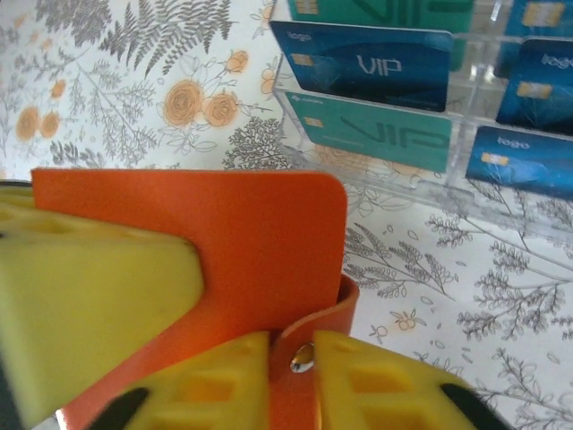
When you look at this photo, can you tell me which of the two, the cards seen at x=375, y=66 or the tray seen at x=420, y=193, is positioned farther away from the camera that took it?
Options: the cards | the tray
the tray
Quick sanity check: the spot at x=77, y=349 more than 2.7 centimeters out from the camera?
Options: No | Yes
Yes
Which is closer: the spot at x=112, y=321, the spot at x=375, y=146?
Options: the spot at x=375, y=146 | the spot at x=112, y=321
the spot at x=112, y=321
